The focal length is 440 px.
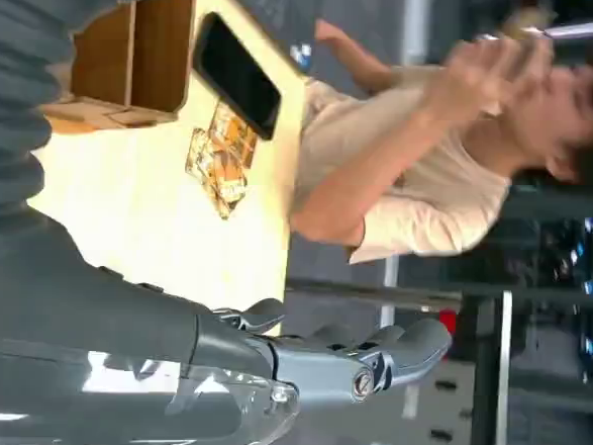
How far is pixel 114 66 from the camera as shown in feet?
0.893

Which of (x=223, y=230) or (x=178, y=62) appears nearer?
(x=178, y=62)

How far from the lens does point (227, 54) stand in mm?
500

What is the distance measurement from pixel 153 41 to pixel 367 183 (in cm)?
34.4

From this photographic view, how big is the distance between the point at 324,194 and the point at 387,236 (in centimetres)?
14.3

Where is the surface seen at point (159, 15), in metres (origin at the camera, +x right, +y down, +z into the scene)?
(-0.092, -0.140, 0.303)

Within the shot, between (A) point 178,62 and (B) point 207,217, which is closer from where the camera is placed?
(A) point 178,62

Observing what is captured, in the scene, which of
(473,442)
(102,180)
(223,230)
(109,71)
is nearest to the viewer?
(109,71)

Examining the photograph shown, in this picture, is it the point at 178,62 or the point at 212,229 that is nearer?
the point at 178,62

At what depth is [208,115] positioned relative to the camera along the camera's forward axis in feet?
1.608

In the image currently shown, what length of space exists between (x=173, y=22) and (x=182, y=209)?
0.207 m

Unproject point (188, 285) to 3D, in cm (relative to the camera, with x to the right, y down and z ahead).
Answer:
(-11.3, 6.7, 47.7)

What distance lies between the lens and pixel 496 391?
83.2 cm

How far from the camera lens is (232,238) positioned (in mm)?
541

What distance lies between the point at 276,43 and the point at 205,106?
177 mm

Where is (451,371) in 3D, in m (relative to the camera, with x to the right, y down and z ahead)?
(0.331, 0.319, 0.908)

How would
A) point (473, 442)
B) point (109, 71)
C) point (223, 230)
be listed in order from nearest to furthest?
1. point (109, 71)
2. point (223, 230)
3. point (473, 442)

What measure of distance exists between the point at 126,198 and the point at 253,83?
233 millimetres

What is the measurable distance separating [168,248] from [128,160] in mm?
96

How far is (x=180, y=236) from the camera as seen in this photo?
0.462 m

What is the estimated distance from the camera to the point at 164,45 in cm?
29.8

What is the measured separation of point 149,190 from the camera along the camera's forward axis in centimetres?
42.1

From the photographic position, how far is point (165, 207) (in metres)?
0.441
